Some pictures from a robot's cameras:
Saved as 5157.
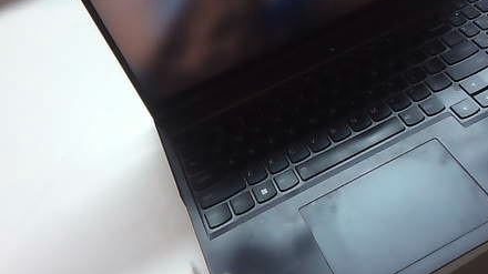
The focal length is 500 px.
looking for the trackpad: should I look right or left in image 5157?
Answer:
right
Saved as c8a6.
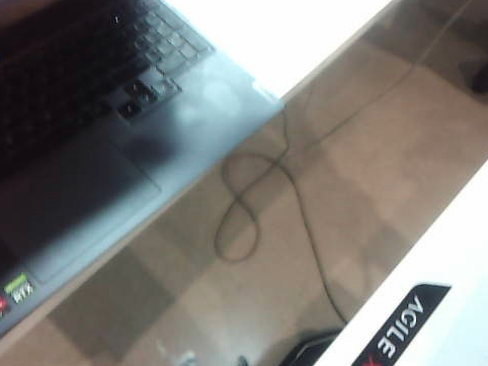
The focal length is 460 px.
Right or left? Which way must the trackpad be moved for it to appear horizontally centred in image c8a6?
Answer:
right
